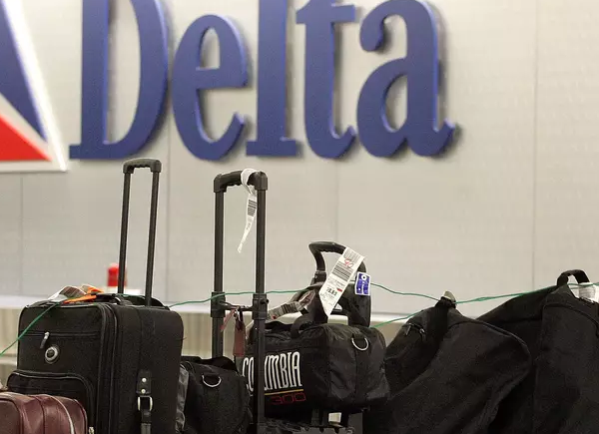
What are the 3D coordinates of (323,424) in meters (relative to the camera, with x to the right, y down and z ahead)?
(0.06, 0.48, 6.93)

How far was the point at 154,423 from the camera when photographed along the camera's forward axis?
20.6ft

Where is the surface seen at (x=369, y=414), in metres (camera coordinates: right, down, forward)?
(0.17, 0.47, 7.19)

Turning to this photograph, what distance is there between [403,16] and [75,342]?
354 inches

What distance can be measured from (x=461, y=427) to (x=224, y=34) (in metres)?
9.70

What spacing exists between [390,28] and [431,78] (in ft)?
2.10

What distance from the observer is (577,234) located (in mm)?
13993

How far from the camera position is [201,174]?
17.1m

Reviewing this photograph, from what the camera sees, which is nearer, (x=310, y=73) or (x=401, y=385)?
(x=401, y=385)

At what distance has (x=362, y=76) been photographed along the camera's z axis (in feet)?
50.9

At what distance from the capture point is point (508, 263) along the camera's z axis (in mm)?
14549

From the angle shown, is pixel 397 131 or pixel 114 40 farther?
pixel 114 40

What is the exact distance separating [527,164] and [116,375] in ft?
27.4

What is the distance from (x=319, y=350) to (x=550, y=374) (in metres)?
0.68

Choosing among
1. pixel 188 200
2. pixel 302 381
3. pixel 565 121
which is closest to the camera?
pixel 302 381

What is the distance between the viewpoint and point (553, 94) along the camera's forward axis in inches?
560

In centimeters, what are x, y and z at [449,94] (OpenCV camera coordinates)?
(74, -61, 1490)

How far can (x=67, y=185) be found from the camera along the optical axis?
724 inches

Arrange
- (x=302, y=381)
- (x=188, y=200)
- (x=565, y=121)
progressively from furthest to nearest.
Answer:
(x=188, y=200)
(x=565, y=121)
(x=302, y=381)

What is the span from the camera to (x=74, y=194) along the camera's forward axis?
1831 centimetres

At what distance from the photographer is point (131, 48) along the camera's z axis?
17721mm

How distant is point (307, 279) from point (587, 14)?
2.95 meters
